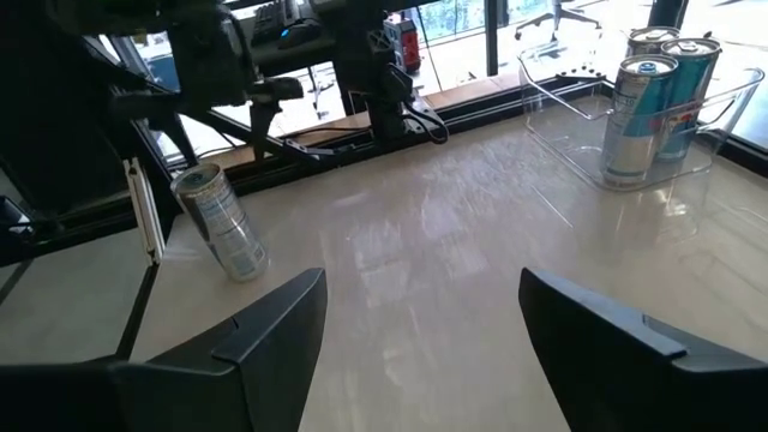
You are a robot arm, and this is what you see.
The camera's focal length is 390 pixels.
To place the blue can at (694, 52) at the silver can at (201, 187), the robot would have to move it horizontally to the left in the image.
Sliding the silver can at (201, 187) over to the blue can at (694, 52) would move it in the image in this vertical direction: up.
